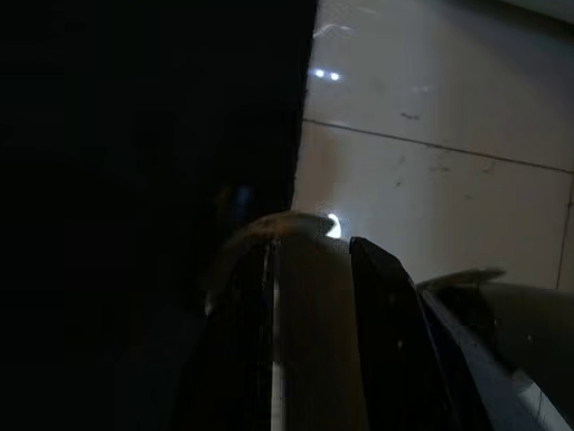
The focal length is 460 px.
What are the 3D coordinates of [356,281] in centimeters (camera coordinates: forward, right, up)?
(9.7, 1.5, -1.4)

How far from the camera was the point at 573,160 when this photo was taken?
2.876 feet

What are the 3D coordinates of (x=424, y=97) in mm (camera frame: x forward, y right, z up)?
(755, 231, 197)

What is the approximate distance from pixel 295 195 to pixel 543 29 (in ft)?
1.91

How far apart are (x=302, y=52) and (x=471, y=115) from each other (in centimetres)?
33.2

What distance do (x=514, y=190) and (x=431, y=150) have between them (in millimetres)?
195

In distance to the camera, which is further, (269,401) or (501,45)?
(501,45)

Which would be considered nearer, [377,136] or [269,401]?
[269,401]

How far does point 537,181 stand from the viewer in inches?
33.48

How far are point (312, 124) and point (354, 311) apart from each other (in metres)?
0.61

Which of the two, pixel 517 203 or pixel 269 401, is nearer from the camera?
pixel 269 401

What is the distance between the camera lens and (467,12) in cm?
77.5

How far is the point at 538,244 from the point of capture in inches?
34.02

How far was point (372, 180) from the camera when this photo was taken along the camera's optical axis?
0.74 m

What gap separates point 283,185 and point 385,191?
0.576 feet

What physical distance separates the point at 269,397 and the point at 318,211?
0.63 meters

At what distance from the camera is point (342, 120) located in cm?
70.5

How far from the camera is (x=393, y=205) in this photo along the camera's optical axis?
0.75m

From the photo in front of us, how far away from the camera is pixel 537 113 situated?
2.767 ft

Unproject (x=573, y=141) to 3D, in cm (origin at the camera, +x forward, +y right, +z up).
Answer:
(87.4, 55.6, 14.4)

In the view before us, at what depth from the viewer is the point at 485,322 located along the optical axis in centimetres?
35.5
